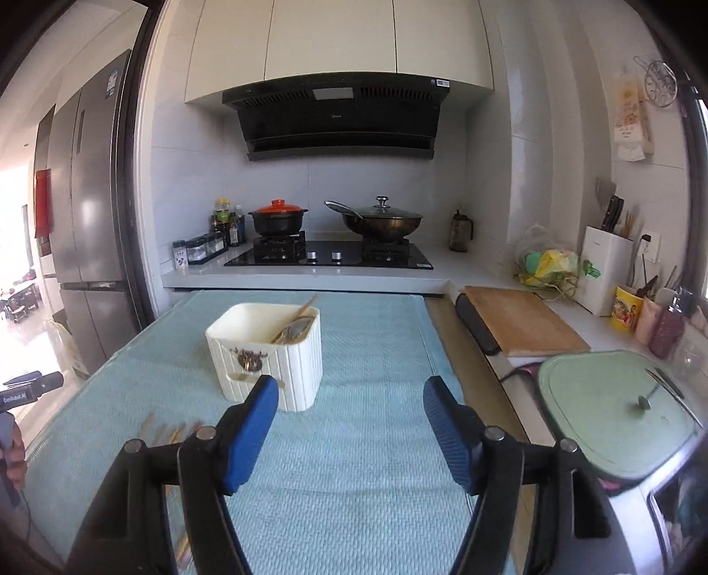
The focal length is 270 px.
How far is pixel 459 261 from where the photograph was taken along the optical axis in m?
1.01

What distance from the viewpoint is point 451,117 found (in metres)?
1.05

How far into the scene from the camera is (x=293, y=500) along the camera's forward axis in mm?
256

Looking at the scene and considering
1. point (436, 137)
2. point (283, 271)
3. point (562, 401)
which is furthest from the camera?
point (436, 137)

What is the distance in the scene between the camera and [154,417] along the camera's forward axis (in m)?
0.34

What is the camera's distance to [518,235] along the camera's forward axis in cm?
79.7

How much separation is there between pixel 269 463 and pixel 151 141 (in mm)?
1073

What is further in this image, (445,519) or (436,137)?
(436,137)

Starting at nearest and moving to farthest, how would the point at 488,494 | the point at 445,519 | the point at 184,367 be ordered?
the point at 488,494 → the point at 445,519 → the point at 184,367

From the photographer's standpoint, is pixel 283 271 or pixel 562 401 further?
pixel 283 271

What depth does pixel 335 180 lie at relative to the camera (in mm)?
1235

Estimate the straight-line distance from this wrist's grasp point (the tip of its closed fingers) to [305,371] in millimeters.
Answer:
258

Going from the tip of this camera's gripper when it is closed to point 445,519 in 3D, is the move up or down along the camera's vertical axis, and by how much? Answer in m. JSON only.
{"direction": "down", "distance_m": 0.207}

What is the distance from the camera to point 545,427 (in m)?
0.26

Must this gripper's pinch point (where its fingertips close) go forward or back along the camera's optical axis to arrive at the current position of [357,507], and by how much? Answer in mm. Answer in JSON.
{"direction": "forward", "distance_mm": 120}

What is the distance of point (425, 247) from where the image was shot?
123.0 centimetres

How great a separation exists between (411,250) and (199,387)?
96.8cm

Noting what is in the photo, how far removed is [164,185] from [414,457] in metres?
1.15

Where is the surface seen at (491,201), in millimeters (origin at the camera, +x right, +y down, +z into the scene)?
(556, -410, 908)

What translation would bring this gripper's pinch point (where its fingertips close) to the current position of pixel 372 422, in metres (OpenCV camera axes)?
(0.033, 0.138, 0.252)

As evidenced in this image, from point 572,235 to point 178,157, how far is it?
1494 millimetres

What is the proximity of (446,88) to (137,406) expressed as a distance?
1.28 metres

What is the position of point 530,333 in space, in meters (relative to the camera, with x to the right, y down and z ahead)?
(0.354, 0.055, 0.448)

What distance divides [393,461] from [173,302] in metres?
0.99

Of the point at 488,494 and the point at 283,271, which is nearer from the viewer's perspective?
the point at 488,494

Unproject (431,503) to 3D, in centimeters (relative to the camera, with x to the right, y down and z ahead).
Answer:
(9.6, 23.3, 24.8)

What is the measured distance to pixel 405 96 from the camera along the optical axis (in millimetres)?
833
